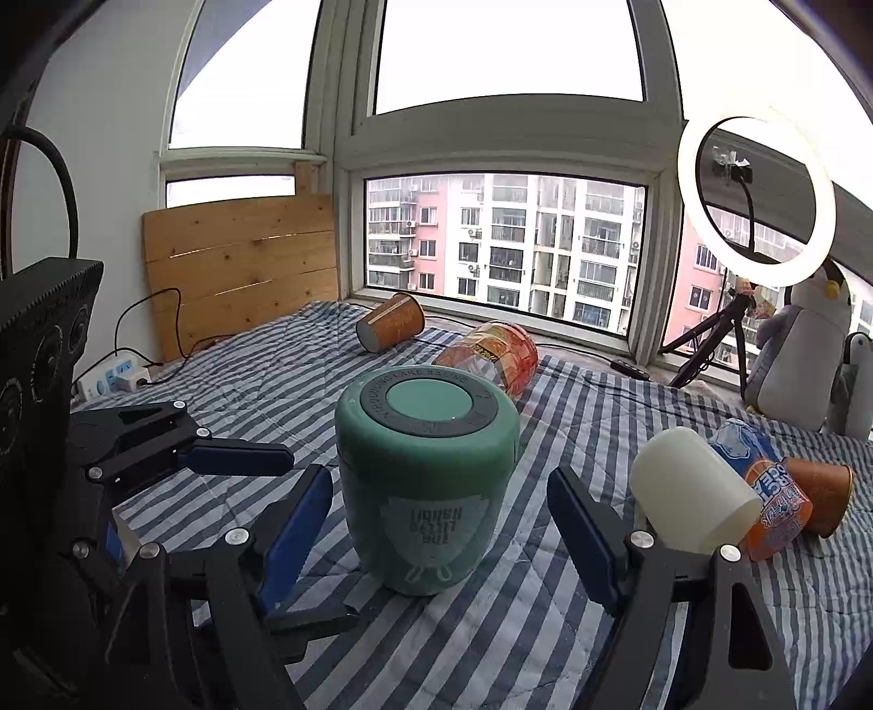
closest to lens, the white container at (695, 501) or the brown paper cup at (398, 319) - The white container.
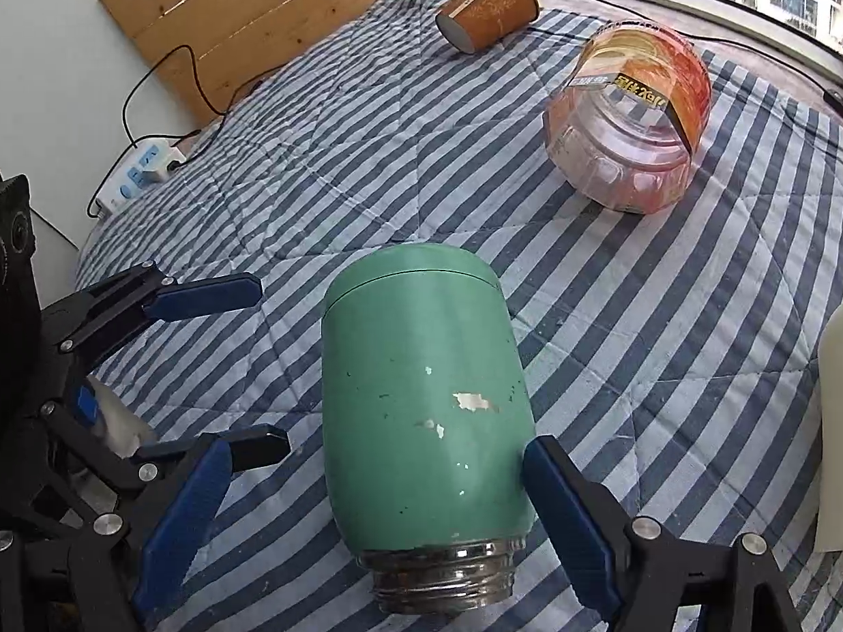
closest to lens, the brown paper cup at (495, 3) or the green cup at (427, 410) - The green cup.
